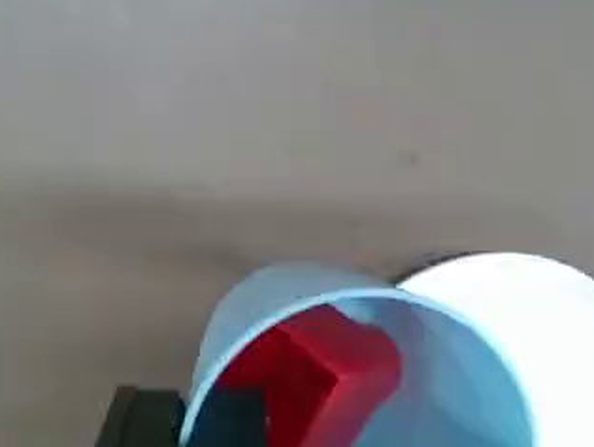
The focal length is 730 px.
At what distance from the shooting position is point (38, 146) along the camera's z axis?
1.082 feet

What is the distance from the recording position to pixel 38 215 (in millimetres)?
336

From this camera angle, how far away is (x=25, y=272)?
34.0 centimetres

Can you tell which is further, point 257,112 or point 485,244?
point 485,244

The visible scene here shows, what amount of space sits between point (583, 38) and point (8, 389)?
1.092ft

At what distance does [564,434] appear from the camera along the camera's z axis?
40.0cm

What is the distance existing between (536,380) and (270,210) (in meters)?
0.17

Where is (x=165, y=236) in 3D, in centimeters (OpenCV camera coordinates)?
(-6.4, 0.6, 34.9)

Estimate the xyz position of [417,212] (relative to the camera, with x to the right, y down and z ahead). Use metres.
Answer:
(0.060, -0.006, 0.372)

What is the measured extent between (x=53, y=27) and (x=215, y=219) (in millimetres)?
117

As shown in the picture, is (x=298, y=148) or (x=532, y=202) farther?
(x=532, y=202)

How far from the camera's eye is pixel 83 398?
358 millimetres

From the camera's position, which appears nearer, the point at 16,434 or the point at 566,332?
the point at 16,434

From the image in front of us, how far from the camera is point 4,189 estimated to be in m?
0.33

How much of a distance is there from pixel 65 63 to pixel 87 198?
0.06 meters

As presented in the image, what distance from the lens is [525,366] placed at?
0.39 m

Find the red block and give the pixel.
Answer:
[317,378]

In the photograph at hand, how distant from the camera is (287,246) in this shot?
0.36m
